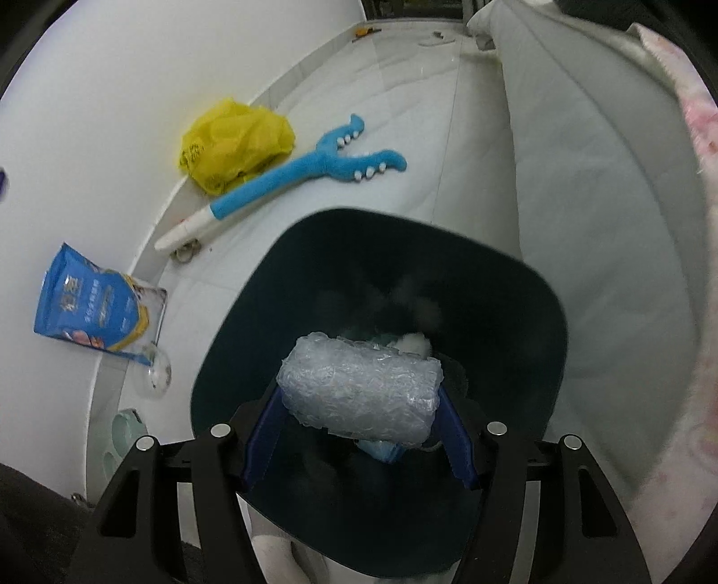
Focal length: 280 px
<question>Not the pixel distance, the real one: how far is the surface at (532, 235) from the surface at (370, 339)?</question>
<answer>I'd say 29.1 centimetres.</answer>
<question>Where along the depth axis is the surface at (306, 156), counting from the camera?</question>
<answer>Its depth is about 59.2 centimetres.</answer>
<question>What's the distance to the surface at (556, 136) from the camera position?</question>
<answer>Roughly 15.1 centimetres from the viewpoint.</answer>
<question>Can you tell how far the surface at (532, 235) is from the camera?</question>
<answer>21.3 centimetres.</answer>
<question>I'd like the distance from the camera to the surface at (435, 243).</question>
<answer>18.7 centimetres or so.</answer>
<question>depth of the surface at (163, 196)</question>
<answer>Approximately 60.8 centimetres.</answer>
